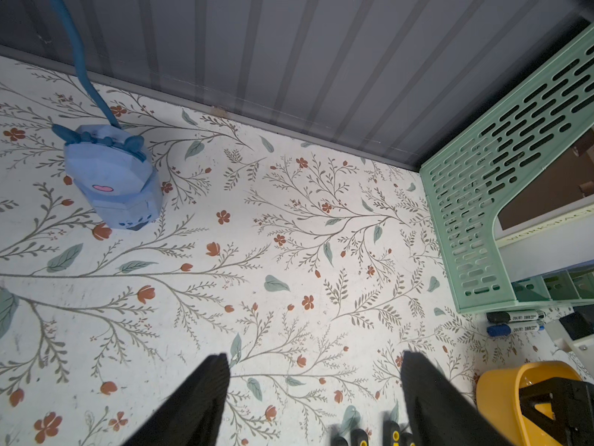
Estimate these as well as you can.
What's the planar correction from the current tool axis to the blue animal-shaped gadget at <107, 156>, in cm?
left: 15.0 centimetres and up: 4.6 centimetres
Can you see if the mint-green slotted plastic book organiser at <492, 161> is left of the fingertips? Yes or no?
no
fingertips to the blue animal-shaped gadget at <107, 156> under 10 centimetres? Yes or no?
no
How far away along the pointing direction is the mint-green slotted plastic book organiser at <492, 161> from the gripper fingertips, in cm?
29.6 centimetres
